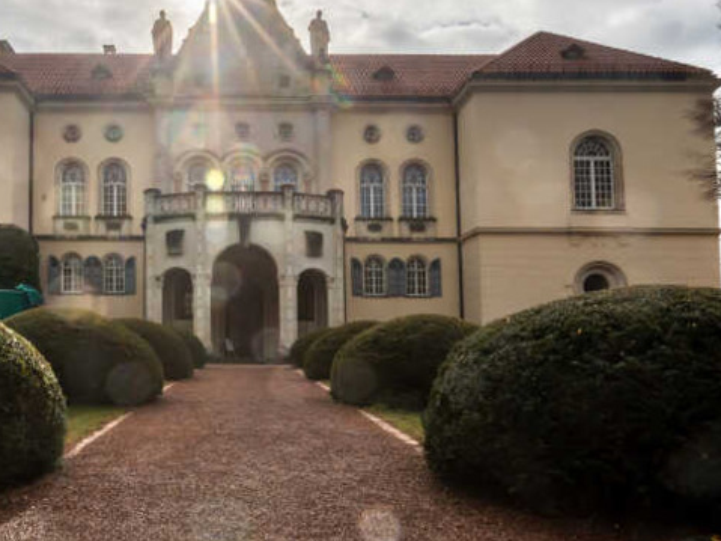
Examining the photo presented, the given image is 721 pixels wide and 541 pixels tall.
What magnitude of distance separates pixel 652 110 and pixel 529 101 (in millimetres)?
5194

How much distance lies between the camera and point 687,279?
116 ft

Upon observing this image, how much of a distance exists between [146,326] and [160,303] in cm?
1006

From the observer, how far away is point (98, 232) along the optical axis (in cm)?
3357

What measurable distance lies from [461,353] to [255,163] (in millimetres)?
27745

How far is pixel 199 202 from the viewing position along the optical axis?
29.3 m

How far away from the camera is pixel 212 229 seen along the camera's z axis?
96.4ft

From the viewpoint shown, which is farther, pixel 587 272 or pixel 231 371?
pixel 587 272

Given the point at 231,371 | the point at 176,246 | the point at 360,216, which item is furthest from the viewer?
the point at 360,216

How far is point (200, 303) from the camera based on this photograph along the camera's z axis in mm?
29107

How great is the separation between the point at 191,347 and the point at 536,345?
19531mm

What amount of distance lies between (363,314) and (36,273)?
46.7 ft

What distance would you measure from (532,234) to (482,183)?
2922mm

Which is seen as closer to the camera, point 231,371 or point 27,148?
point 231,371

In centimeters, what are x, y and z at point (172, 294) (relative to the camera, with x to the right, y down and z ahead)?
(-757, 97, 3105)

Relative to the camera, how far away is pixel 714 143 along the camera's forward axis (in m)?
34.3

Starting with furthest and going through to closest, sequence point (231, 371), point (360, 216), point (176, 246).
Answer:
point (360, 216) → point (176, 246) → point (231, 371)

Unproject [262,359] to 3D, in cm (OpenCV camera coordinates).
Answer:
(-393, 351, 3129)

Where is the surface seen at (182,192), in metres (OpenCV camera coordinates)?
(-7.27, -3.21, 31.47)

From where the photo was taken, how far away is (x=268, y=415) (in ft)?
43.0

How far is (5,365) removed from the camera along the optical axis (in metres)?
7.08

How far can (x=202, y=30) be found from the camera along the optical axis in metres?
35.4
